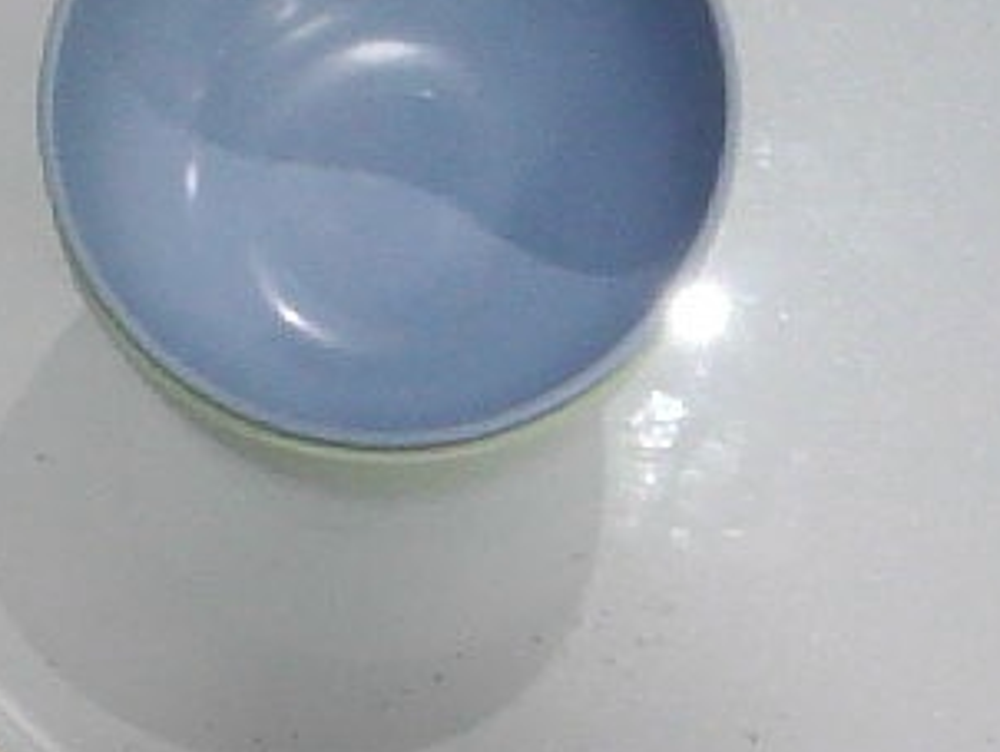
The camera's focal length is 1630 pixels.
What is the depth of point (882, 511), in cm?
37.2
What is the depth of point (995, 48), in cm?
41.8
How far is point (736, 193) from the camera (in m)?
0.401
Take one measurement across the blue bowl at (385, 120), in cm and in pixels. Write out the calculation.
Actual size ≈ 13.3 cm
Opposite edges: (44, 157), (723, 157)
Size in the image = 723 - 44 = 679 px
